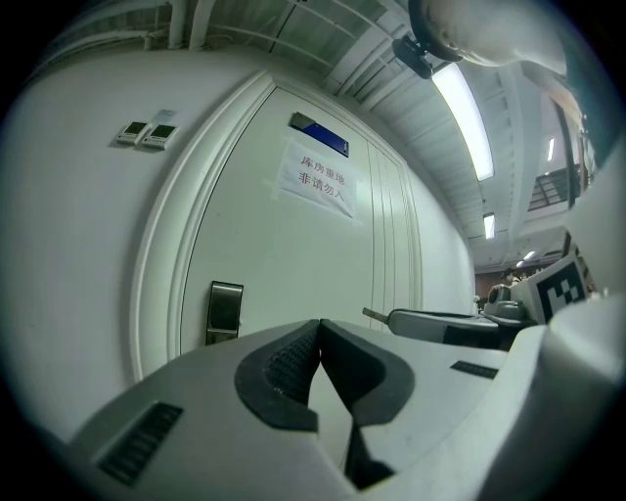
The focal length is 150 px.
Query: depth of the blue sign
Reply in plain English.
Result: It's about 52.5 centimetres away.
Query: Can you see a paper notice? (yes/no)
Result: Yes.
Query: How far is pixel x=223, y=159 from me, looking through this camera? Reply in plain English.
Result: Close to 33.0 centimetres.
